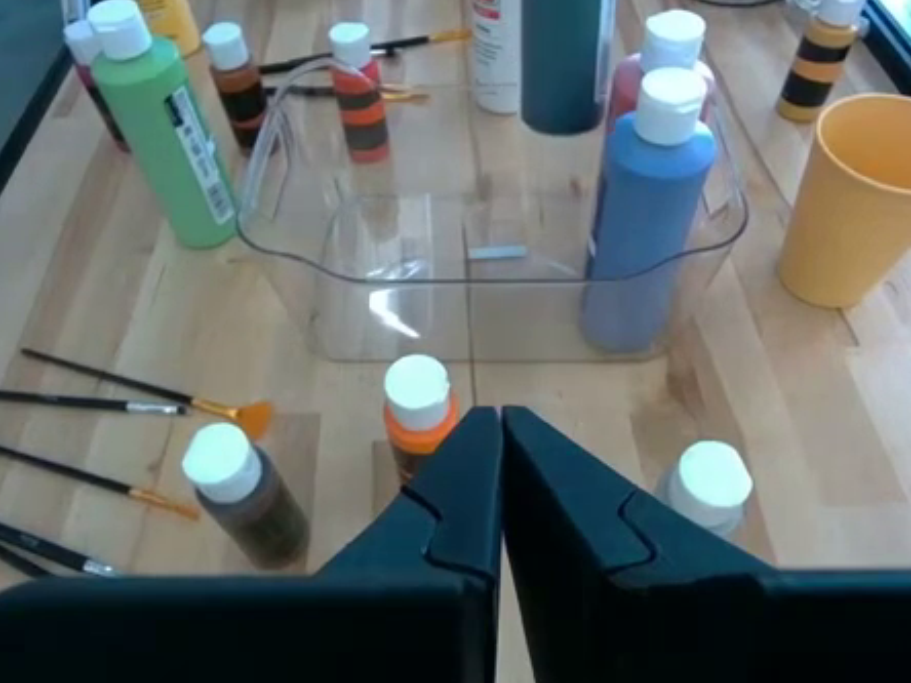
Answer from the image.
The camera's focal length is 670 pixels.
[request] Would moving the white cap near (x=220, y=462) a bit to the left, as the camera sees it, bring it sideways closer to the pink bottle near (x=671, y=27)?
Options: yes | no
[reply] no
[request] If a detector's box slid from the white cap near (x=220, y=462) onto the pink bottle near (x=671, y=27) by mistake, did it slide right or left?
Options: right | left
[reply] right
